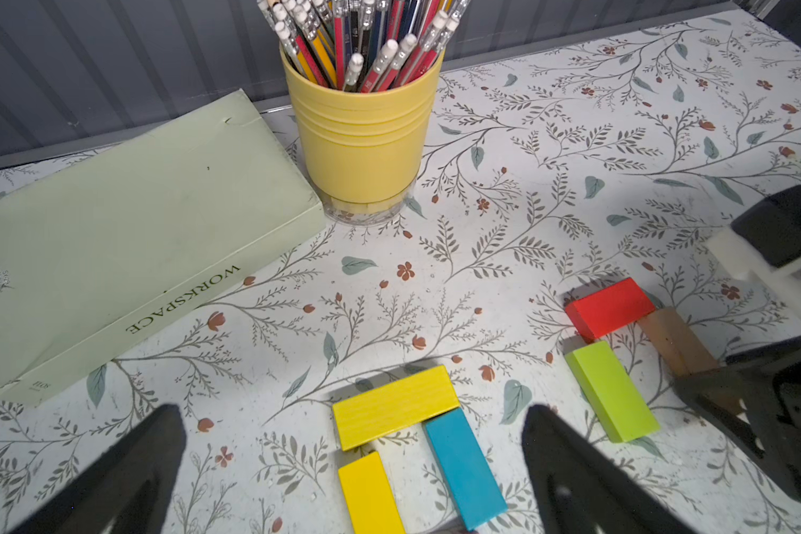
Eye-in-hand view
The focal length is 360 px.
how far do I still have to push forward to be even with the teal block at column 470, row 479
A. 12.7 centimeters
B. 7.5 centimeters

B.

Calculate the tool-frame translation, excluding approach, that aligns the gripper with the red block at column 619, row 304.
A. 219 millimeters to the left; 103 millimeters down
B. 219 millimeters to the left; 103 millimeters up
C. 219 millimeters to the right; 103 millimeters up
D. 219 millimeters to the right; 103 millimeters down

D.

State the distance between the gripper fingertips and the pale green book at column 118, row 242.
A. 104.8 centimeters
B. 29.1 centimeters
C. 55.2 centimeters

B.

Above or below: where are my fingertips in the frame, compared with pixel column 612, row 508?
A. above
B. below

A.

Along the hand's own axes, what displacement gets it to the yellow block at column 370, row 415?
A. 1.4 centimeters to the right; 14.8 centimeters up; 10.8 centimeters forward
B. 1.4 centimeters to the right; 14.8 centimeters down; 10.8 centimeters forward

B.

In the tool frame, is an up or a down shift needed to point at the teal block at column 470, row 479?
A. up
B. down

B.

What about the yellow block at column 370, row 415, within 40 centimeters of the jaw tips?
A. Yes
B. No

A.

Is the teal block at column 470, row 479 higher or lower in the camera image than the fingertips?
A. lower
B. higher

A.

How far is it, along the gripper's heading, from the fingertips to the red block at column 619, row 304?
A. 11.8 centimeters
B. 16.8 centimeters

B.

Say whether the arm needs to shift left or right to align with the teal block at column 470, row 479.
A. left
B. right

B.

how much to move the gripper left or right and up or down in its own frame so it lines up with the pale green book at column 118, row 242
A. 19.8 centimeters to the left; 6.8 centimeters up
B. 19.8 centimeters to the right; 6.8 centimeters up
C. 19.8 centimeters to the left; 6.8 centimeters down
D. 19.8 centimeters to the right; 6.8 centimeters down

C.

